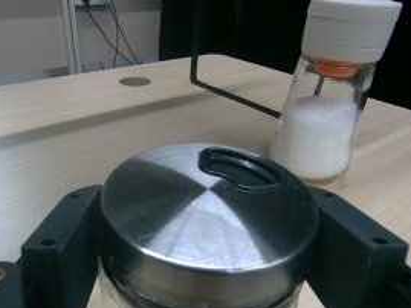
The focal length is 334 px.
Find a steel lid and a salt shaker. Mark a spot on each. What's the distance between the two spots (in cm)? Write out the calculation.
Steel lid: pixel (207, 221), depth: about 7.2 cm
Salt shaker: pixel (332, 92), depth: about 26.0 cm
Difference across the image: about 14.4 cm
Depth difference = 26.0 - 7.2 = 18.8 cm
Total distance = sqrt(difference across the image^2 + depth difference^2) = sqrt(14.4^2 + 18.8^2) = 23.7 cm
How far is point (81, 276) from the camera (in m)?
0.078
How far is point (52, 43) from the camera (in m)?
1.503
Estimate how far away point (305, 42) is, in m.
0.254
